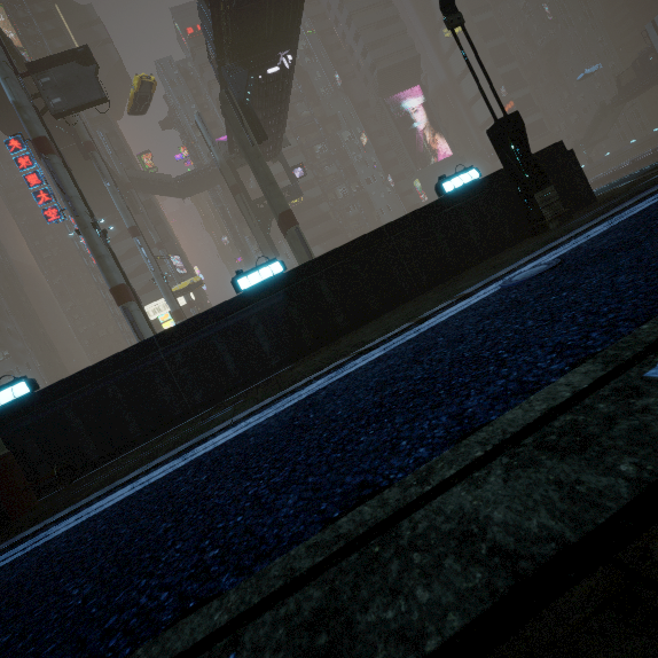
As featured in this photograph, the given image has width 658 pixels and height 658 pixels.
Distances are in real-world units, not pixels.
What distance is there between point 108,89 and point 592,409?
3305 inches

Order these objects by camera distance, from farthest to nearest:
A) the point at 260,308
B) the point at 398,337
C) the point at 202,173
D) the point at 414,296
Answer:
the point at 202,173, the point at 414,296, the point at 260,308, the point at 398,337

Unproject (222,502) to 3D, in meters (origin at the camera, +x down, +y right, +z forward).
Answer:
(1.14, -0.70, 2.43)

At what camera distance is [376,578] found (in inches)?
46.7

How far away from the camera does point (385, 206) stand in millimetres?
66966

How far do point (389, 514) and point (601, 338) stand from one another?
1536mm

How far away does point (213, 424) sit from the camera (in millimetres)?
5688

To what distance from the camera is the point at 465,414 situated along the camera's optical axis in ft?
6.43

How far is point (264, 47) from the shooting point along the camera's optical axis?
22.6 meters

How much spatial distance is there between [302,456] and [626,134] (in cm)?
11025

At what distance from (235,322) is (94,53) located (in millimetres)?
79758

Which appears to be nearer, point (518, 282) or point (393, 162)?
point (518, 282)

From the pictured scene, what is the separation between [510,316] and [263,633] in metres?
3.04

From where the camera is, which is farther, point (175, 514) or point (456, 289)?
point (456, 289)

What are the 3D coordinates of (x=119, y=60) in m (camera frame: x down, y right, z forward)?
(-46.59, -36.26, 61.83)

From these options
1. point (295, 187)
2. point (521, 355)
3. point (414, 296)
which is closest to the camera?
point (521, 355)

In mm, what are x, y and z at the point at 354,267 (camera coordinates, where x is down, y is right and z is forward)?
(-1493, 612, 8837)

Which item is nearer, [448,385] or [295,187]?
[448,385]

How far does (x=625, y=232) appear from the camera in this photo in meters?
4.47

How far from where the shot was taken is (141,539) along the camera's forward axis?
8.23 ft

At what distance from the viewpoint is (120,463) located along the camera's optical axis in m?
6.58

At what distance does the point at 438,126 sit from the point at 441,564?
84.4 metres

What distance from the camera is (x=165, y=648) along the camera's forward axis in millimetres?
1348
